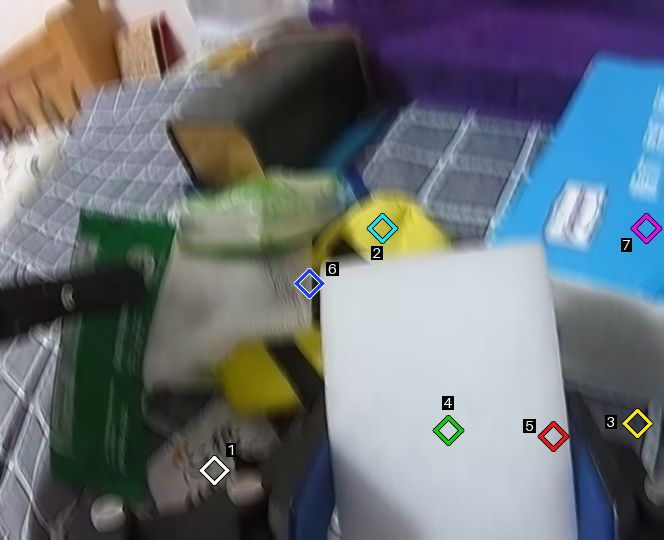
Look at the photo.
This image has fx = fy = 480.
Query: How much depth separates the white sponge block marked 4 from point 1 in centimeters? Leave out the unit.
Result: 8.6
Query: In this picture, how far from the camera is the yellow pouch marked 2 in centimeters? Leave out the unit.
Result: 20.0
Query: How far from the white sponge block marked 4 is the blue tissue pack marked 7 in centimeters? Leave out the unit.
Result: 8.9
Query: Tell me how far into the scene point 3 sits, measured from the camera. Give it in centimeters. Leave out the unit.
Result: 13.2
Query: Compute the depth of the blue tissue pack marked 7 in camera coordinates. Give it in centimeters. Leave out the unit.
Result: 12.0
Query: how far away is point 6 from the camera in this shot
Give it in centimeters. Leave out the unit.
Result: 17.8
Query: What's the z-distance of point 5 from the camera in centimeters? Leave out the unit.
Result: 8.4
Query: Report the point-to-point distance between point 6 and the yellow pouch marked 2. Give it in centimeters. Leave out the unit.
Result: 4.3
